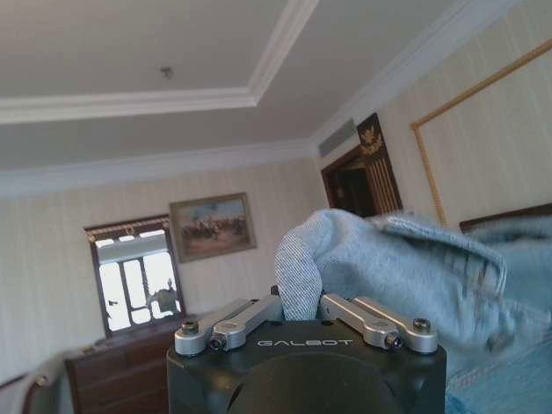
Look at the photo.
1. How far back from the lens is point <238, 14>? Answer in meters.
about 1.93 m
2. What is the distance between the camera and point <134, 196>? Answer in meters.
about 3.33 m
3. Who is nearer to the camera, the painting located at <212, 226> or point <31, 101>?
point <31, 101>
4. Measure how far point <416, 185> and the painting located at <212, 226> are from each other. Answer in meters.
about 1.96 m
5. Looking at this photo, what's the depth of point <72, 140>? Answer in meters.
about 2.69 m
